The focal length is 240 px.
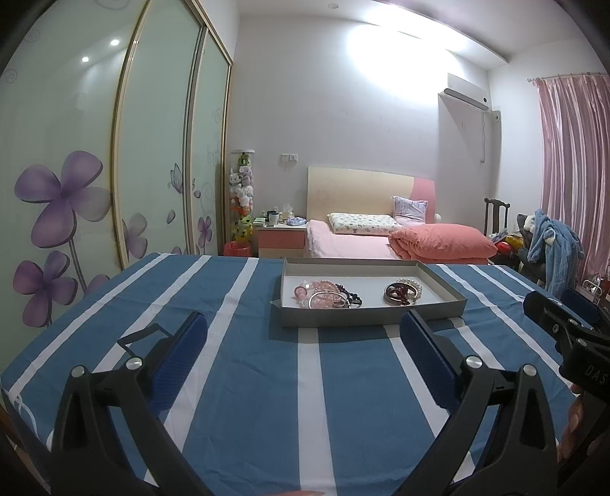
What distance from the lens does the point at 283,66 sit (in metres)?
1.97

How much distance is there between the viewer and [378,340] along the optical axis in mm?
302

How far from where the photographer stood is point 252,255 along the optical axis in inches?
90.32

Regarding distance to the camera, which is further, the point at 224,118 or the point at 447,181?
the point at 447,181

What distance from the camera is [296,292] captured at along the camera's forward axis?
1.342 feet

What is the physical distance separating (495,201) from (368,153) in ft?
5.44

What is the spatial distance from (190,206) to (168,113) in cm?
69.1

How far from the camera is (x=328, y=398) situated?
0.686 feet

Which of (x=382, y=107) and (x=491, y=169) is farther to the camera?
(x=491, y=169)

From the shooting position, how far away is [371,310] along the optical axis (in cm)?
32.6

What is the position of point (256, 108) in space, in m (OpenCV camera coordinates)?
(-0.510, -1.470, 2.115)

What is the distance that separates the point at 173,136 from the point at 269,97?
4.374 feet

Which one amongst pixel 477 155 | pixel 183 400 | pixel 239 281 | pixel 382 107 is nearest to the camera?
pixel 183 400

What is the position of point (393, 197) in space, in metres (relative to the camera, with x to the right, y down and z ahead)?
(0.964, -0.552, 2.371)

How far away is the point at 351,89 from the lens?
2083 millimetres

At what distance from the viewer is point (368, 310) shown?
0.32 m

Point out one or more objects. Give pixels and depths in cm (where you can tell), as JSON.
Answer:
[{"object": "silver bangle", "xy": [325, 296]}, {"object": "black bead string", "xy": [353, 300]}, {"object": "blue-and-white striped cloth", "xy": [248, 382], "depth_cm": 22.3}, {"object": "blue garment", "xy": [549, 239]}, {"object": "dark red bead bracelet", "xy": [399, 294]}, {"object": "shallow grey tray", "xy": [372, 317], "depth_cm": 33.0}]

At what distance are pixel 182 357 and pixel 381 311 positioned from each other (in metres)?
0.30
